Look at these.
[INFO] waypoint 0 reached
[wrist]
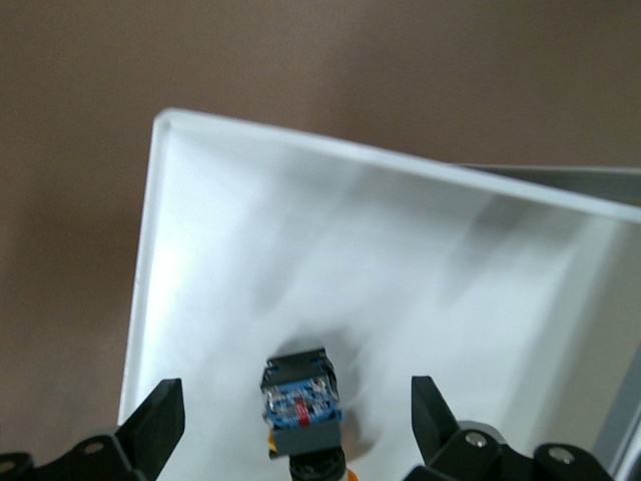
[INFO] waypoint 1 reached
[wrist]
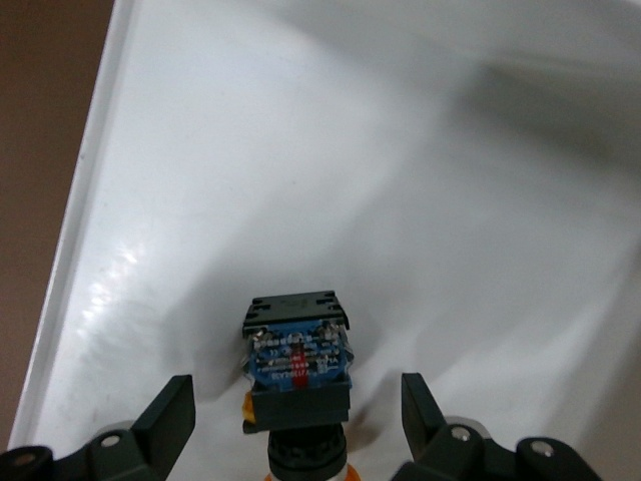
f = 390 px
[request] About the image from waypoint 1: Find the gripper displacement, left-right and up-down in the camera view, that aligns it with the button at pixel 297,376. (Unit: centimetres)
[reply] Adjust 0.1 cm right and 1.3 cm up.
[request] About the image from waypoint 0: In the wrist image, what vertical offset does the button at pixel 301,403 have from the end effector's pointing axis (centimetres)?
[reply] Offset is 3.0 cm down.
